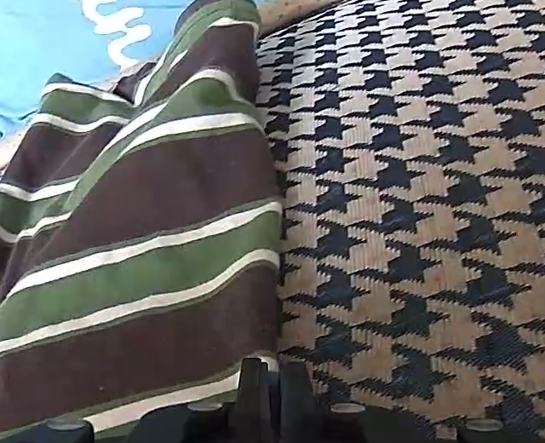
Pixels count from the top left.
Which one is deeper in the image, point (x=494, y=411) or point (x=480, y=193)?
It would be point (x=480, y=193).

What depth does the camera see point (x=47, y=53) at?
18.0 inches or so.

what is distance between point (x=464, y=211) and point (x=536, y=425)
About 3.2 inches, straight-line.

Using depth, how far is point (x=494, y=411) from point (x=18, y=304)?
That's roughly 7.4 inches.

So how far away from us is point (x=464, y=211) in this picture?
I'd estimate 7.8 inches.

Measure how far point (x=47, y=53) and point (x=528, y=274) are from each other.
My estimate is 16.0 inches.

